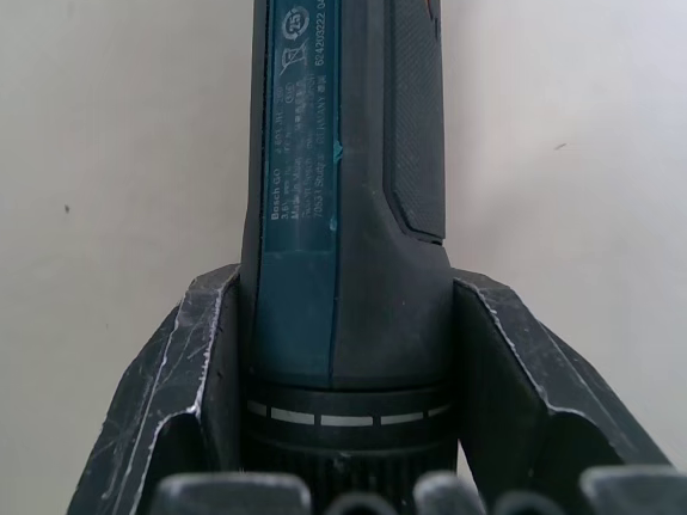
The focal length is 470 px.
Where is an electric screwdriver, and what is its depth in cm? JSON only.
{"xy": [348, 276], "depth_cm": 7.0}
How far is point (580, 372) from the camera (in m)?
0.06
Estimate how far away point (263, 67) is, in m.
0.08
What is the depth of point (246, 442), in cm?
7.6
